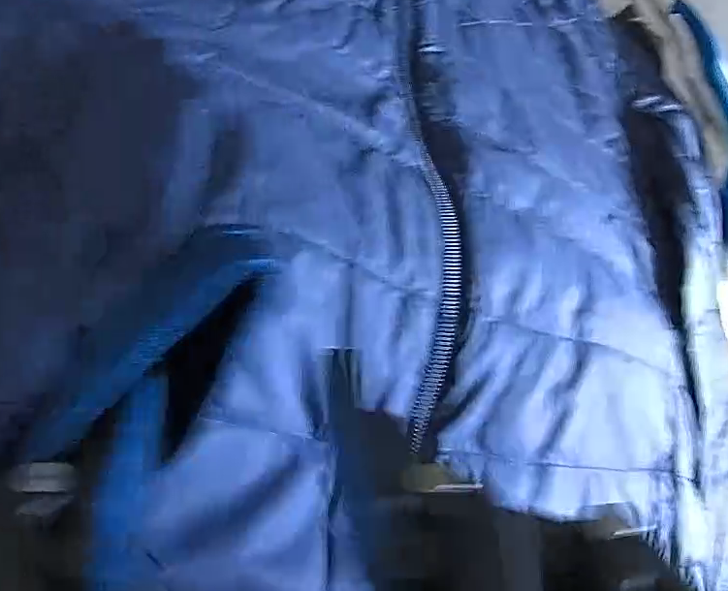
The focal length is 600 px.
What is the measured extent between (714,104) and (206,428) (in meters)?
0.527

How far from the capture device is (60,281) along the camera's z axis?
13.7 centimetres

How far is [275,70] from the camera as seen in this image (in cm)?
21.0

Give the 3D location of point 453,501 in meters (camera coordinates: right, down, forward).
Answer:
(0.014, 0.030, 0.083)

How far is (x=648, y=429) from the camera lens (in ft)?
0.960

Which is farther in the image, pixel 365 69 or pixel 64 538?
pixel 365 69

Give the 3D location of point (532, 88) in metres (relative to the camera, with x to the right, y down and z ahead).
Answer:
(0.110, -0.124, 0.346)

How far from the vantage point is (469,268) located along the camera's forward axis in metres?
0.232

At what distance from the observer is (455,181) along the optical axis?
0.251m

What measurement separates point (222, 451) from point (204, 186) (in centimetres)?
7.7

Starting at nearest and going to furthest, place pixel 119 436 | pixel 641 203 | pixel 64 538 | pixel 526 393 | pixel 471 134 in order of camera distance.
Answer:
pixel 64 538, pixel 119 436, pixel 526 393, pixel 471 134, pixel 641 203

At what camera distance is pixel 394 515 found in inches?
3.20

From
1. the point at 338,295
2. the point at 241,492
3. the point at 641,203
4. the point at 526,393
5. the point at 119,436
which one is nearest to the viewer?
the point at 119,436

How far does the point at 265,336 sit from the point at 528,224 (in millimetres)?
155

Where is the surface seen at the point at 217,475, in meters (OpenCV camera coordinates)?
(-0.036, 0.047, 0.145)

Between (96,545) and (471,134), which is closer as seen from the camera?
(96,545)

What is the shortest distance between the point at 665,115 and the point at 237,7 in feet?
1.216

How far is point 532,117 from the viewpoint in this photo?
0.329m

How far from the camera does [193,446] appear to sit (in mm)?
142

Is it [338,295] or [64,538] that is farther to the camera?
[338,295]

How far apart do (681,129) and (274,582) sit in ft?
1.471

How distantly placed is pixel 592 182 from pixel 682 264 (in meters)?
0.087

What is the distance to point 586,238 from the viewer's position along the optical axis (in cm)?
30.1
